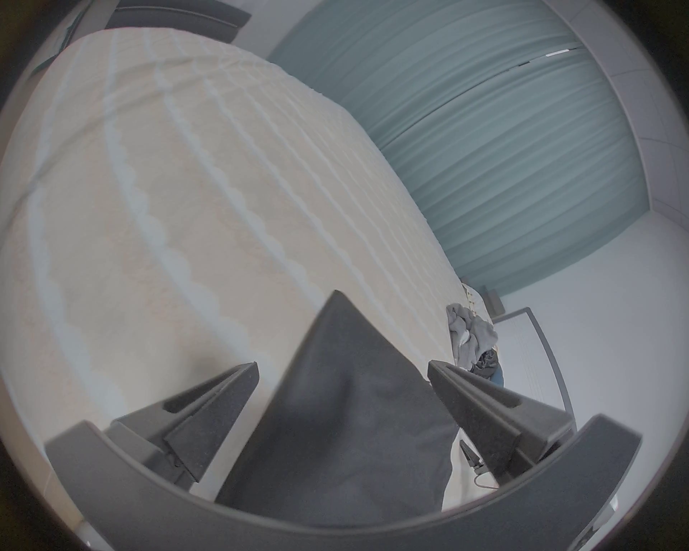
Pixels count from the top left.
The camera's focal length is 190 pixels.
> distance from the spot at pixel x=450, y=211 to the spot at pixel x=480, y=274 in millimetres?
639 millimeters.
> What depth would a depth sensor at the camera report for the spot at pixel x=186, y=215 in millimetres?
107 millimeters.
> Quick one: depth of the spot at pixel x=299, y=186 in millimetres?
222 millimeters.
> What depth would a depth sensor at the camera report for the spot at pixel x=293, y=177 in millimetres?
220 millimeters.
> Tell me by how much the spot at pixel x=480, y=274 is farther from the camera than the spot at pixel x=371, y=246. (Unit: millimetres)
1131 millimeters.
